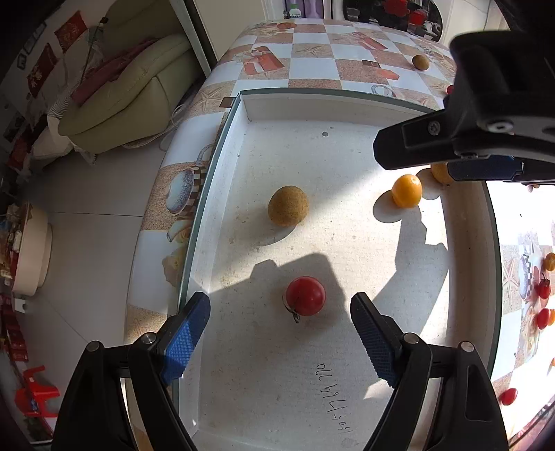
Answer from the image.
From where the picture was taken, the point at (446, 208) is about 13.5 cm away.
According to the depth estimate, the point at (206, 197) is 13.2 cm from the camera.
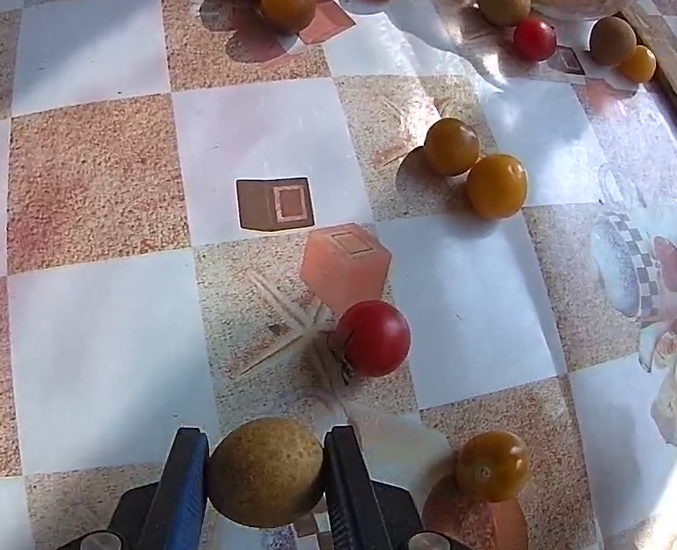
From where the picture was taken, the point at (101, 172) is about 17.4 cm away.
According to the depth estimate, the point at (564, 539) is 16.7 cm from the camera.
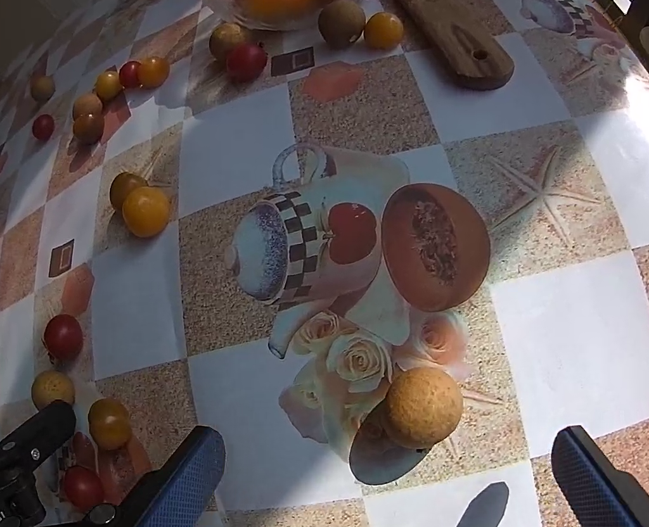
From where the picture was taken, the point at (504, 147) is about 15.0 cm away.
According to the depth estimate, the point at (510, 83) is 15.9 cm from the camera.
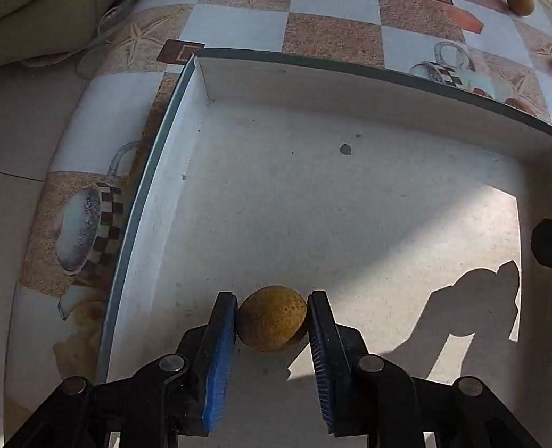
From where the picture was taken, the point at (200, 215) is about 14.5 cm away.
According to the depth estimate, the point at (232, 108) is 15.9 cm from the camera.
